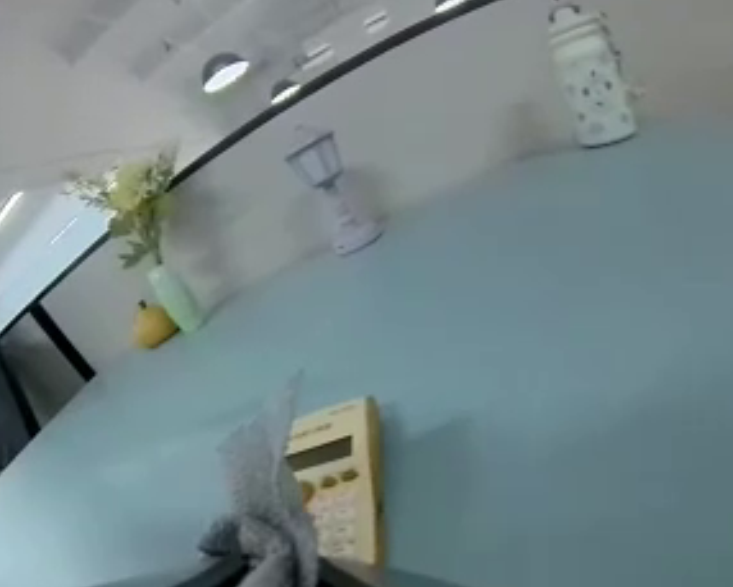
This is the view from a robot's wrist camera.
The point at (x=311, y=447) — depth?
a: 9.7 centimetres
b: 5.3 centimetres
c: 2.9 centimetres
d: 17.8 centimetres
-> d
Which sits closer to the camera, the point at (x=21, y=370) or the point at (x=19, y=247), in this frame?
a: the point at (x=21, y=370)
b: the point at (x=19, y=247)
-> a
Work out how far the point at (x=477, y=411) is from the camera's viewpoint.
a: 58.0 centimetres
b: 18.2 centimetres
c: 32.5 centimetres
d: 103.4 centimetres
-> b
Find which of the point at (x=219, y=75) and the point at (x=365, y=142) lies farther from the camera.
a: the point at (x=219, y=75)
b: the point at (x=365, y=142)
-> a
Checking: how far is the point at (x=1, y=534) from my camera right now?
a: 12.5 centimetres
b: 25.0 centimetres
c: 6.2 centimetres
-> b
